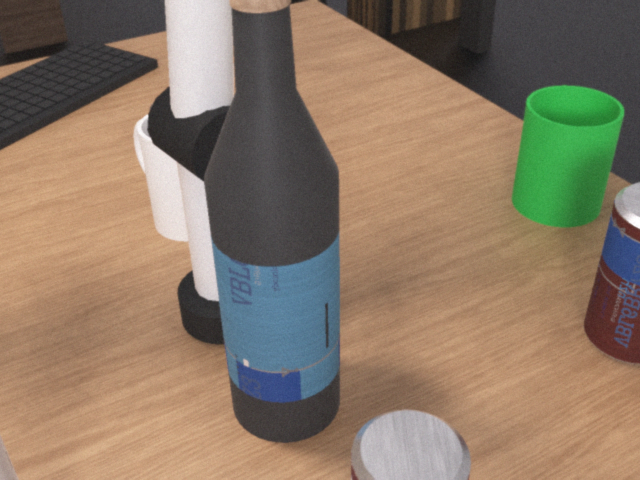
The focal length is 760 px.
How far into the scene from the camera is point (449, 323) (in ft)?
1.966

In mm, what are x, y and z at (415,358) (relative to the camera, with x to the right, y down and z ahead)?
(71, 88, 569)

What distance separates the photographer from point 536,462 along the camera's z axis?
493 mm

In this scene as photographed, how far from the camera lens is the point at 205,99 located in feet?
1.565

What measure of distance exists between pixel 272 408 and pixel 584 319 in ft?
0.873

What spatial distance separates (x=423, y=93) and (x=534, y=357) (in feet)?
1.466

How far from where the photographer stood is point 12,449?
508 mm

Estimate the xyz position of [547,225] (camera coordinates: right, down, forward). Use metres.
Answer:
(0.209, -0.013, 0.702)

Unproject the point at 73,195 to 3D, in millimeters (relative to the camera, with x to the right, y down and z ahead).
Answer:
(-245, -44, 758)

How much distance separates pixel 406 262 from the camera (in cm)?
66.2

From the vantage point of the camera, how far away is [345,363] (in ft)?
1.858

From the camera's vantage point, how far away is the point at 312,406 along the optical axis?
0.495m

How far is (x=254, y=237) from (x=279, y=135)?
0.188ft

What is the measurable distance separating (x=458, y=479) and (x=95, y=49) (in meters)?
0.852

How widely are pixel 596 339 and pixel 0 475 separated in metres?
0.411

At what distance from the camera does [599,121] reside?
702mm

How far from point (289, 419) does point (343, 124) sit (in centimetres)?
44.9

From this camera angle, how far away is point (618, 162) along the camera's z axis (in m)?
2.118
